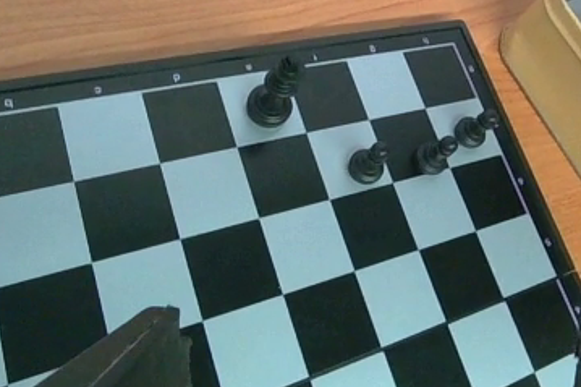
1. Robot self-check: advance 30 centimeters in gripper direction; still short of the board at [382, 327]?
nope
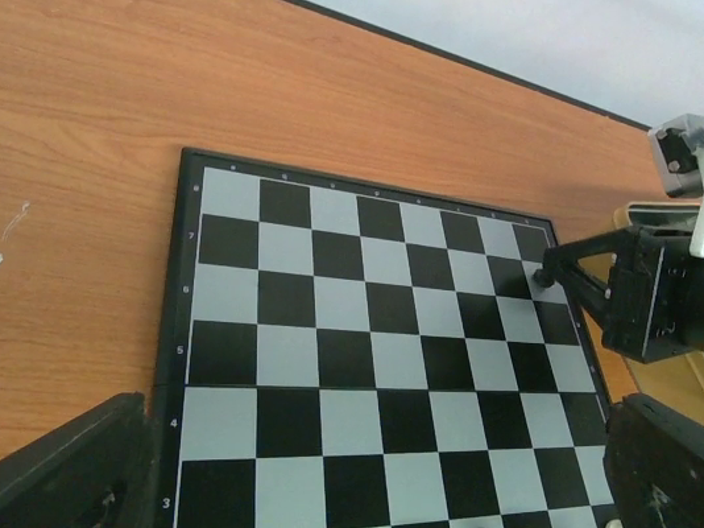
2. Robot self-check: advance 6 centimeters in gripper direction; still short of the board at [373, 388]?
yep
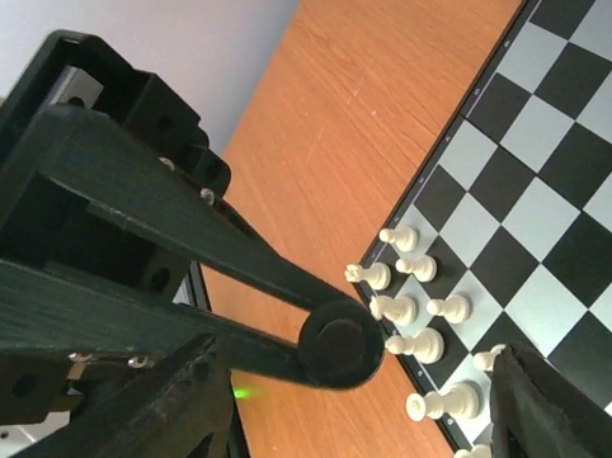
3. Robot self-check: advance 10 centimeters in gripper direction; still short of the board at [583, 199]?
yep
